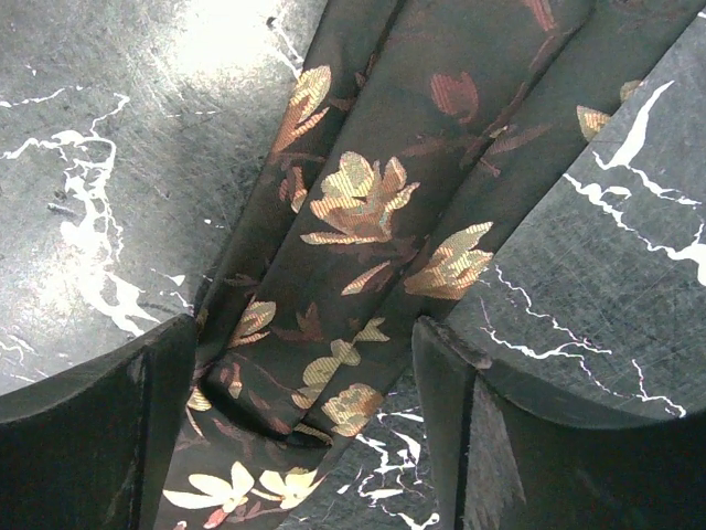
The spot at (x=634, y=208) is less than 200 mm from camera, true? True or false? true
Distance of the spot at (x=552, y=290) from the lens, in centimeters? 15.1 cm
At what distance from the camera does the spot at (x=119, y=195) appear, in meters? 0.131 m
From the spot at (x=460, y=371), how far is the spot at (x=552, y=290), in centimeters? 6.7 cm
